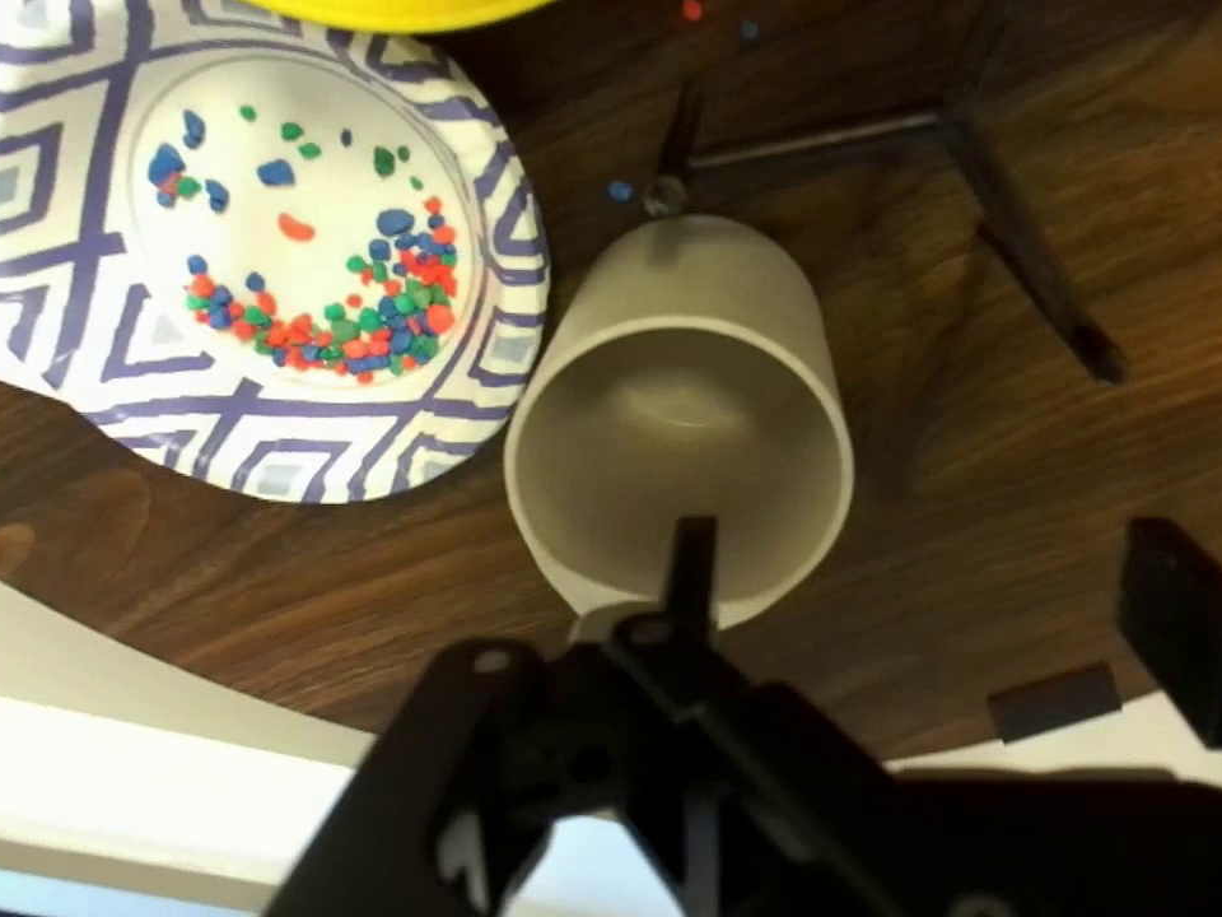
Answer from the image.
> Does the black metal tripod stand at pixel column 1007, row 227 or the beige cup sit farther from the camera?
the beige cup
